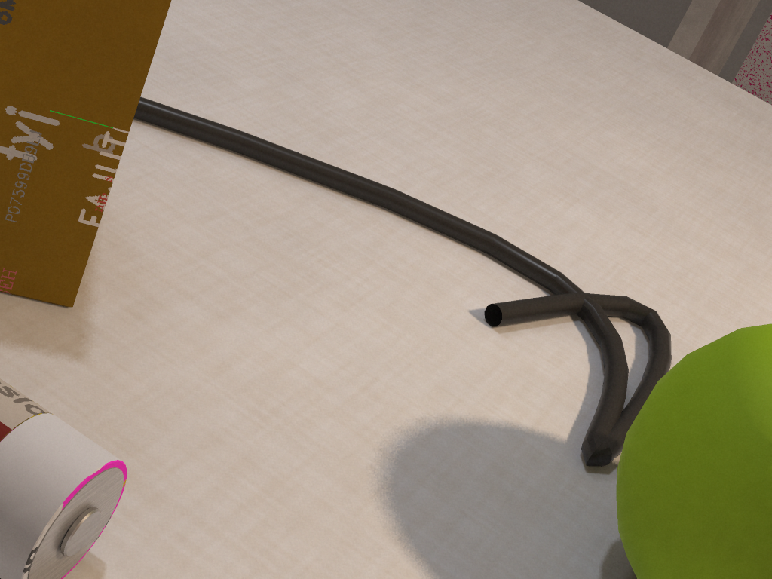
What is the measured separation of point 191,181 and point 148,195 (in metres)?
0.02

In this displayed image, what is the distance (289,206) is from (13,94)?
121 mm

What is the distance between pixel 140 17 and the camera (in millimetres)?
250

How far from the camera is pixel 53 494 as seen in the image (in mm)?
200

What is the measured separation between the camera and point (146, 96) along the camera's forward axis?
0.39 metres

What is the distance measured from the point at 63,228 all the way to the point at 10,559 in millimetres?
91

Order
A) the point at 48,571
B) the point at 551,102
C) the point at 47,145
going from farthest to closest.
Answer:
the point at 551,102, the point at 47,145, the point at 48,571

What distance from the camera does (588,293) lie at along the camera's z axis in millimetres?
378

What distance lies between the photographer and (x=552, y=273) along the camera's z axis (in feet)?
1.25

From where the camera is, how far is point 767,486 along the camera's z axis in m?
0.23

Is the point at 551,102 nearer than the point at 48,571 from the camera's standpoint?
No

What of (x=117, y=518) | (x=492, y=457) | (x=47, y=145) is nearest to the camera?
(x=117, y=518)

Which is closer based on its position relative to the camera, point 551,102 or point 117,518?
point 117,518

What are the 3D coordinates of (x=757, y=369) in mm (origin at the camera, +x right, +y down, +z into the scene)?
(70, 15, 246)

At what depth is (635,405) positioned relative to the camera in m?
0.33

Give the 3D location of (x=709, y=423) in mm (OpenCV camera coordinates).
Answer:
(61, 25, 243)

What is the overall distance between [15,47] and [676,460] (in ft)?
0.49

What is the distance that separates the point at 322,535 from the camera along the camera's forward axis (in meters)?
0.25

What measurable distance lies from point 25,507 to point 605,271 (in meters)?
0.25

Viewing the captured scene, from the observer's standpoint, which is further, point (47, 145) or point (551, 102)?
point (551, 102)

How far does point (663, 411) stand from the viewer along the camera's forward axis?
254 millimetres

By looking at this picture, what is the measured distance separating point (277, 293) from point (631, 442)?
102 mm

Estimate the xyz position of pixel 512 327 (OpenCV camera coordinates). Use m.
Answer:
(0.035, 0.010, 0.356)
